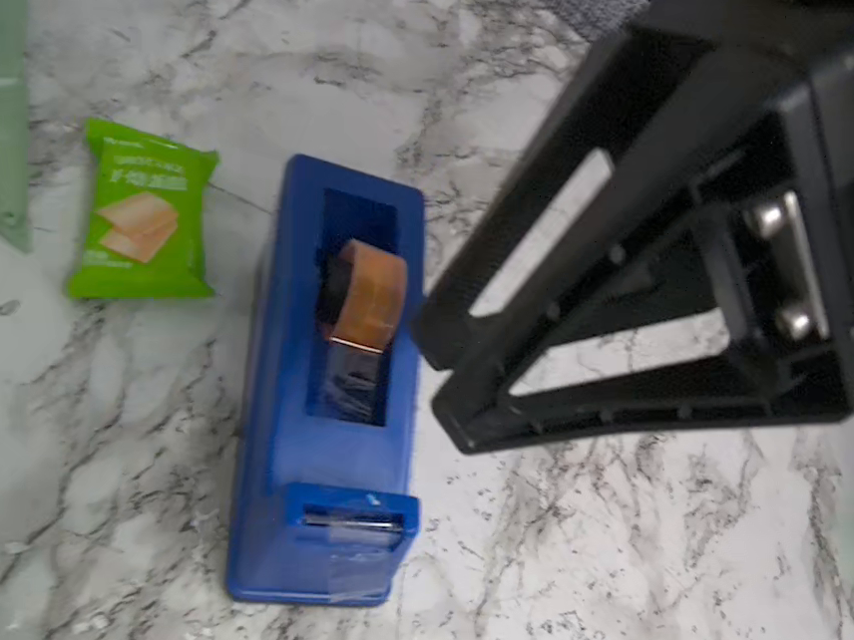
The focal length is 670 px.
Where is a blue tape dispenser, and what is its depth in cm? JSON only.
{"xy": [324, 521], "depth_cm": 20.0}
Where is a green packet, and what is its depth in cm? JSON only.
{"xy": [152, 176], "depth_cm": 27.7}
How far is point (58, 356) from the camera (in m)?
0.248
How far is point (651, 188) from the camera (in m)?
0.105
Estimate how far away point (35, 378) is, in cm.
24.2
